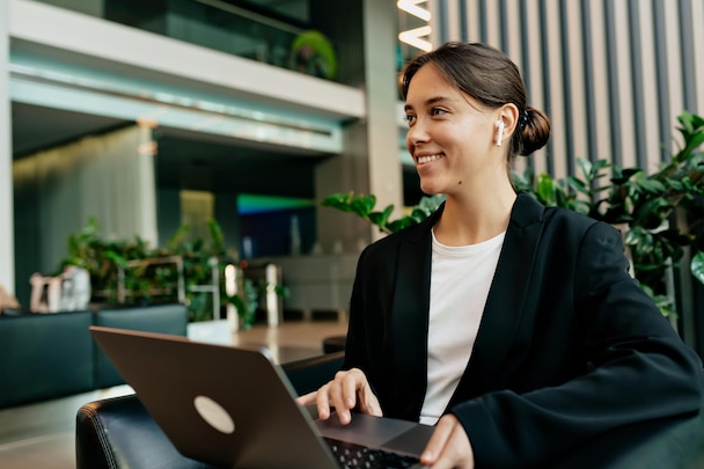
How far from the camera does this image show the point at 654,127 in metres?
2.37

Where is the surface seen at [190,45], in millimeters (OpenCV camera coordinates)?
(-1876, -2192, 7347)

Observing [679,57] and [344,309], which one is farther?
[344,309]

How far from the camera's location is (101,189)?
7.91 meters

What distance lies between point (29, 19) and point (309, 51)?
13.5ft

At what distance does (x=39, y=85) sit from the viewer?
643 centimetres

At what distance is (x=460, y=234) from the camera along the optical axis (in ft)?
3.83

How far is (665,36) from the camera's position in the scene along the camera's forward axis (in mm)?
2304

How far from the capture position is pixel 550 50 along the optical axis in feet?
8.37

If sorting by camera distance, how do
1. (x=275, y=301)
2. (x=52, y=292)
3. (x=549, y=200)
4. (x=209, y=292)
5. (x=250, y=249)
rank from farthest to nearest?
1. (x=250, y=249)
2. (x=275, y=301)
3. (x=209, y=292)
4. (x=52, y=292)
5. (x=549, y=200)

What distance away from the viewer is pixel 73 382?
10.6ft

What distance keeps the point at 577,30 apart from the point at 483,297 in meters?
1.80

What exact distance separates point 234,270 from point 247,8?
3.73 m

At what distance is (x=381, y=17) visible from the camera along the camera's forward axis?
1013cm

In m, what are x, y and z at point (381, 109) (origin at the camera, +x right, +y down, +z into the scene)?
(0.46, -1.94, 9.81)

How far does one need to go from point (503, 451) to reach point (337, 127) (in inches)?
369

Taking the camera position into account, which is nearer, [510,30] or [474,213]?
[474,213]

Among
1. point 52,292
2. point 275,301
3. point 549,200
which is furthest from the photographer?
point 275,301

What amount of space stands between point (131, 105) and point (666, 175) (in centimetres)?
646

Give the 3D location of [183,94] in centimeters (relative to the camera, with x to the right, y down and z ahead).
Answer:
(-206, -171, 773)

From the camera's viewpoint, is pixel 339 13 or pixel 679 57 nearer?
pixel 679 57

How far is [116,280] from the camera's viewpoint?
690 cm

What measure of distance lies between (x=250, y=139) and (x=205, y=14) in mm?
1716
